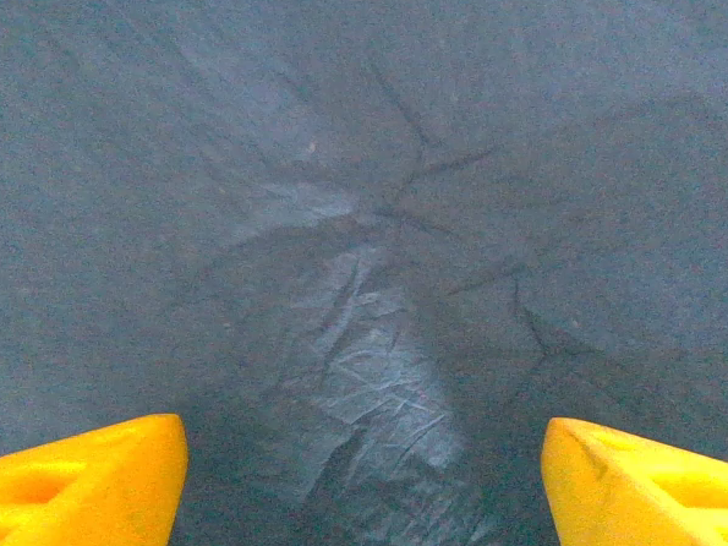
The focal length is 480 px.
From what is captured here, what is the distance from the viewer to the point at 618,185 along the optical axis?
0.336 ft

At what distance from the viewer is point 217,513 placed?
0.100 metres

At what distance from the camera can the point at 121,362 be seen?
0.104 metres

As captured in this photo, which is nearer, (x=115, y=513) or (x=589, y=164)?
(x=115, y=513)

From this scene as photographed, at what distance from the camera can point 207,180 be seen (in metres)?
0.108

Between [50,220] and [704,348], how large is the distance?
14.4 centimetres

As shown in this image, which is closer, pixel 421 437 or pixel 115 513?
pixel 115 513

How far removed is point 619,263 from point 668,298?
12 millimetres

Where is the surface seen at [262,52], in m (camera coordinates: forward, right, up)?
(0.110, -0.024, 0.051)

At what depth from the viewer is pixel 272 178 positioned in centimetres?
10.9

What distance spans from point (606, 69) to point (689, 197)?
0.033 m

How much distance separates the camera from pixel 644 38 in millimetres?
105

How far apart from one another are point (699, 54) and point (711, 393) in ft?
0.238

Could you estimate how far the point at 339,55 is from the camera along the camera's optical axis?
11.1 centimetres

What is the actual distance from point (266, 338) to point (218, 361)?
11 millimetres

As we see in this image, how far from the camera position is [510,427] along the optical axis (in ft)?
0.329

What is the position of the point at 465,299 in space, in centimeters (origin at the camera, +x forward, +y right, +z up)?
(10.3, 2.2, -0.6)

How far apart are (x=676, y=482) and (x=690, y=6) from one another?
3.90 inches

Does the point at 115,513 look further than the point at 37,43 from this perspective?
No

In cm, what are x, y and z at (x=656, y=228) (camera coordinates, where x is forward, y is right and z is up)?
(10.1, 6.2, 0.9)

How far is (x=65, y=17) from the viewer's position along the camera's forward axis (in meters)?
0.110
